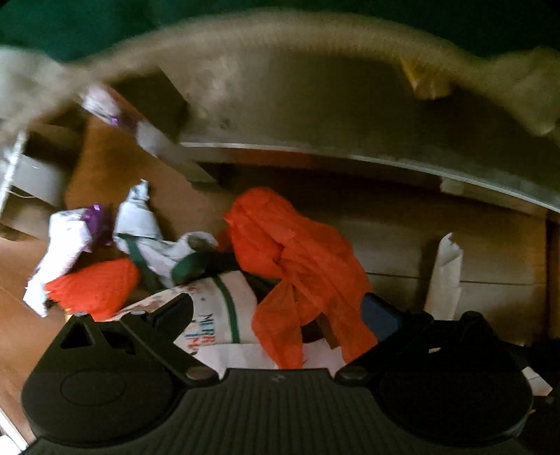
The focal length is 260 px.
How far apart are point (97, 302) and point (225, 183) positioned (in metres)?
0.159

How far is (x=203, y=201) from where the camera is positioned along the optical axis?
23.6 cm

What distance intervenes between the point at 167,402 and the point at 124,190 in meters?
0.253

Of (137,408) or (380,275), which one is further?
(380,275)

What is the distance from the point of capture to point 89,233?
0.702ft

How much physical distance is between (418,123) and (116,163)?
288mm

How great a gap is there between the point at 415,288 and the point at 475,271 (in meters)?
0.072

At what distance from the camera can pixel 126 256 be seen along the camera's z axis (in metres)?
0.225

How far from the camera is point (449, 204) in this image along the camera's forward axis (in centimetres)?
21.1

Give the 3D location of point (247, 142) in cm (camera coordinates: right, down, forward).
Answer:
(-1.7, -5.1, 14.2)

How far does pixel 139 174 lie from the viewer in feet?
0.797

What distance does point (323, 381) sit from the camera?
0.056 meters

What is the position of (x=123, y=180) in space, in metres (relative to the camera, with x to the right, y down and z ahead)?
(-0.165, -0.056, 0.244)

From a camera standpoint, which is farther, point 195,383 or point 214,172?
point 214,172

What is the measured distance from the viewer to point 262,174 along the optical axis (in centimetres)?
23.4

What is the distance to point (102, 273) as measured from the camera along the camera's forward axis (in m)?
0.196

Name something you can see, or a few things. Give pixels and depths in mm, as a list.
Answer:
- purple-and-white wad [75,233]: 203 mm
- big orange tissue [296,266]: 159 mm
